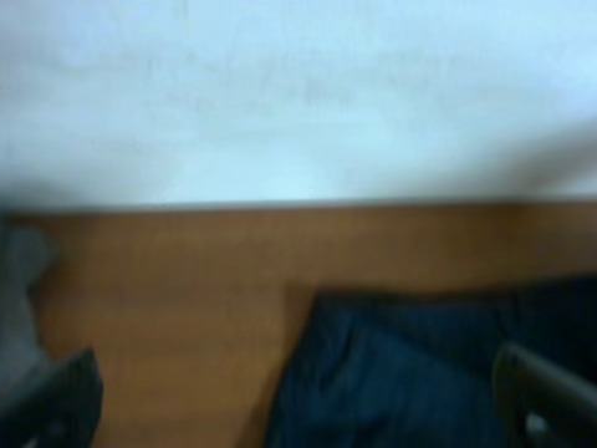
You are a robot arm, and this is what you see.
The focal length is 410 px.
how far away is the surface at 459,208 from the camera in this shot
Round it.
36 cm
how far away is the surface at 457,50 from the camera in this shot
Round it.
22 cm
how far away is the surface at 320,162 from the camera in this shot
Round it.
30 cm
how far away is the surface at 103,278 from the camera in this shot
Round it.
29 cm
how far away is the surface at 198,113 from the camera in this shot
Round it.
24 cm
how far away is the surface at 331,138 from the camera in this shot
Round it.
28 cm
